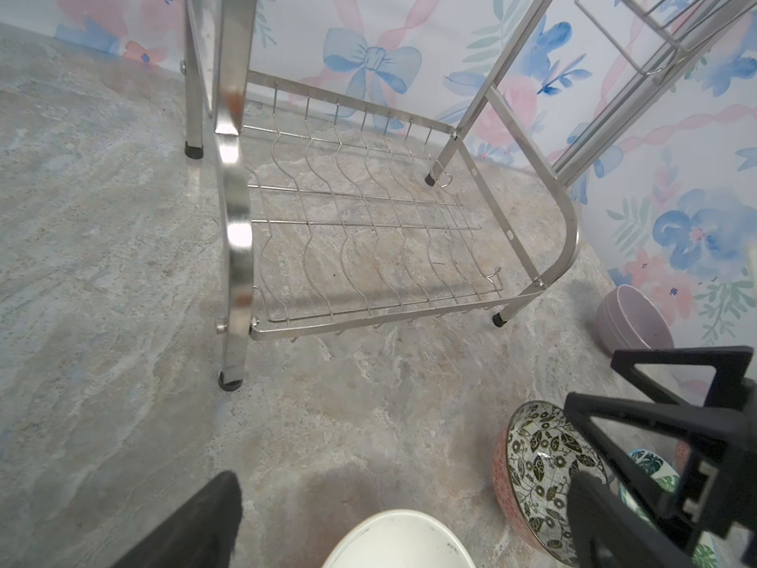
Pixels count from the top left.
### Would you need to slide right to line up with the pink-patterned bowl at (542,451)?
yes

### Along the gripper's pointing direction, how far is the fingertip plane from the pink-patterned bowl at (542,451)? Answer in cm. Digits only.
17.7

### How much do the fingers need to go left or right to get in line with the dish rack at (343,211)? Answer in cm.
left 7.2

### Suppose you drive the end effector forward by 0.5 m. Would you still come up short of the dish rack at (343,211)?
no

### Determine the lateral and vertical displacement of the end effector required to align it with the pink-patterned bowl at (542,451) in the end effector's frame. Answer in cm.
right 13.8, down 19.9

